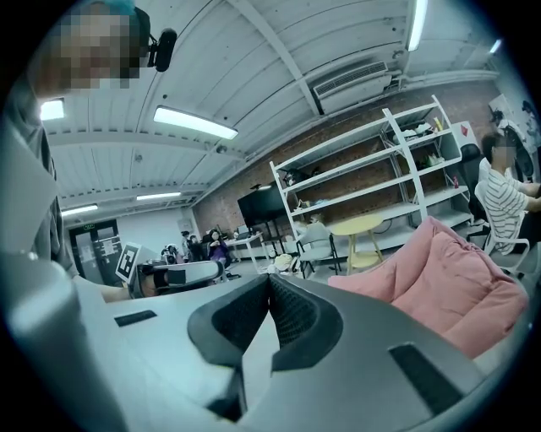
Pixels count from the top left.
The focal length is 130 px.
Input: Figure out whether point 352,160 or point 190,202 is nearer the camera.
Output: From the camera's viewpoint, the closer of point 190,202 and point 352,160 is point 352,160.
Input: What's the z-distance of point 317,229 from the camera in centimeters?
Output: The image puts point 317,229 at a depth of 180 centimeters.
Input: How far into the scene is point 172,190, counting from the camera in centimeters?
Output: From where the picture was taken, point 172,190 is about 313 centimeters away.
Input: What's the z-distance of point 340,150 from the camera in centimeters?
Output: The z-distance from the camera to point 340,150 is 203 centimeters.
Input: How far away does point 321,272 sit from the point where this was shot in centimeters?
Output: The distance between the lens and point 321,272 is 177 centimeters.
